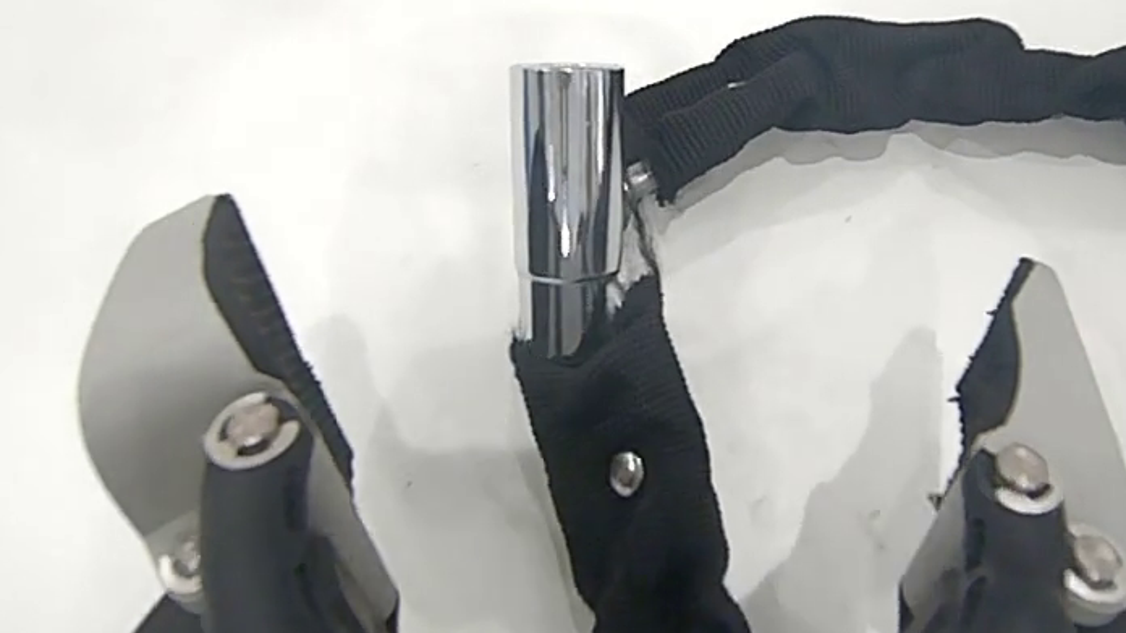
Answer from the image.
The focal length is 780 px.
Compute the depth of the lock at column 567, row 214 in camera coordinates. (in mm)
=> ~122 mm
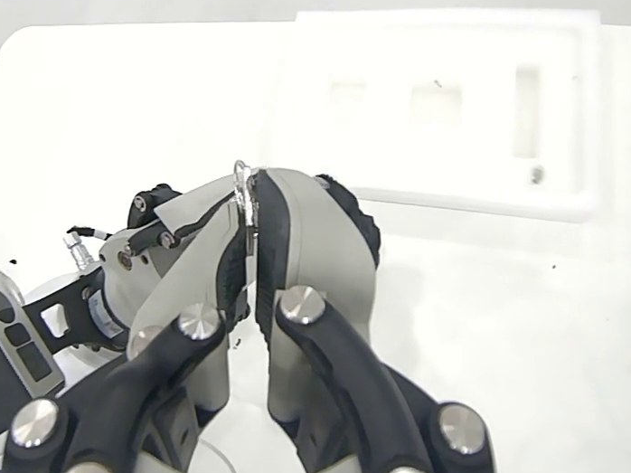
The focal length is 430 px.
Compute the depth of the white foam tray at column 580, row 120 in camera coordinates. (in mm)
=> ~394 mm
